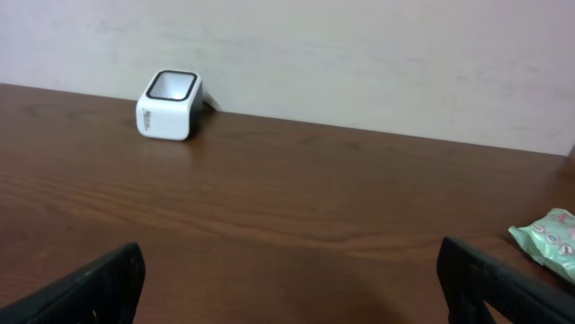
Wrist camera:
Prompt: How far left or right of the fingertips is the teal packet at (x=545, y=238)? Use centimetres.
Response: right: 28.6

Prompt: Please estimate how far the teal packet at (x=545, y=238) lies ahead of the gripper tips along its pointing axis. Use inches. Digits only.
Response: 7.3

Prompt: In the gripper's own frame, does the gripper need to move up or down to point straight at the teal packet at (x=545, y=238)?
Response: down

